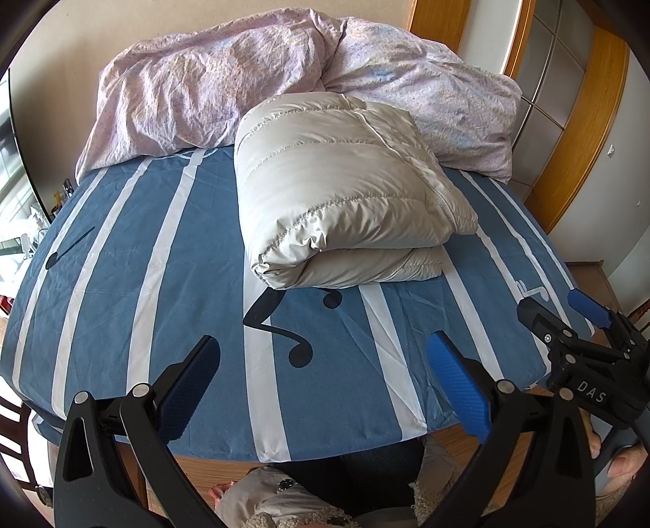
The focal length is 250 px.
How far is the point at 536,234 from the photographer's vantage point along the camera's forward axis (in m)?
0.464

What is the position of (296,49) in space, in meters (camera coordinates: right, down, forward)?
(-0.056, -0.437, 0.370)

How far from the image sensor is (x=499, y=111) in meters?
0.464

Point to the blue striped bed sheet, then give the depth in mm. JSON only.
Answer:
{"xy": [121, 292], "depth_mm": 232}

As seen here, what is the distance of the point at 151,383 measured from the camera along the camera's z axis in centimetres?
17.9

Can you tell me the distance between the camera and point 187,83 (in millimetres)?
353

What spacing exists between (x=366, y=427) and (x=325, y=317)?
0.122 m

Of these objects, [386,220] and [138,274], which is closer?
[386,220]

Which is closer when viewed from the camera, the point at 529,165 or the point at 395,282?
the point at 395,282

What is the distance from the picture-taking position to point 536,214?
3.884 feet

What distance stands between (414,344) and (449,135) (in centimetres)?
50.5

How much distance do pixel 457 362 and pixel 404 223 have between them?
162 mm

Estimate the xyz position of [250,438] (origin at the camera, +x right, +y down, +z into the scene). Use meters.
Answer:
(-0.064, 0.152, 0.172)

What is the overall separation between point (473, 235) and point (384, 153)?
253 mm

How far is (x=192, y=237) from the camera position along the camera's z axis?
302 millimetres

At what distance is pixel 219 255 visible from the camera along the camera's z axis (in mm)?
291

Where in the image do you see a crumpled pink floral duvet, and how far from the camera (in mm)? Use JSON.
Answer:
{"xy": [252, 89], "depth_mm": 390}

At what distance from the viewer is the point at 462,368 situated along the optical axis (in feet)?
0.247

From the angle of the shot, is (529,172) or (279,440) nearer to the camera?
(279,440)
